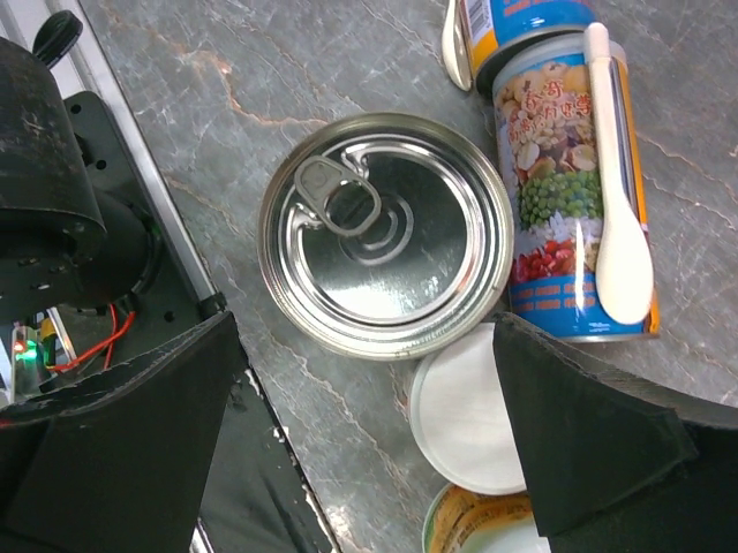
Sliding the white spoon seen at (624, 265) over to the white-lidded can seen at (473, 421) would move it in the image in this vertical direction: down.
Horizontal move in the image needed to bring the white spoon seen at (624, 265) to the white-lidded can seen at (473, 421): left.
